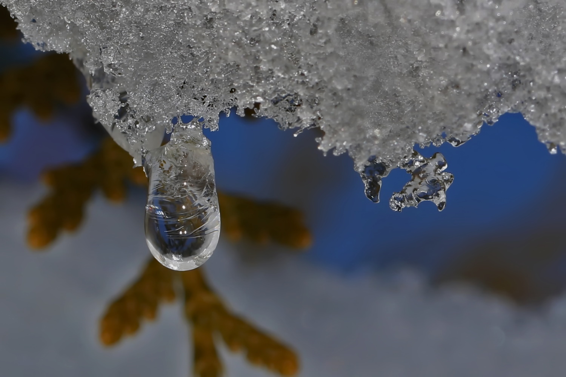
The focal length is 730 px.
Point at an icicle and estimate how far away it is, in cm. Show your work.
Location: (182, 200)
Endpoints: (181, 269), (183, 125)
Apparent size = √((183 − 181)² + (269 − 125)²) = 144 px
True size ≈ 1.2 cm
Distance = focal length × true size ÷ apparent size = 730 × 1.2 ÷ 144 = 6.1 cm
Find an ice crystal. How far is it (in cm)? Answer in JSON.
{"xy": [423, 183], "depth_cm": 6.0}
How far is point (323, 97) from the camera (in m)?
0.055
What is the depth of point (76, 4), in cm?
5.9
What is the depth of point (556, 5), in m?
0.056
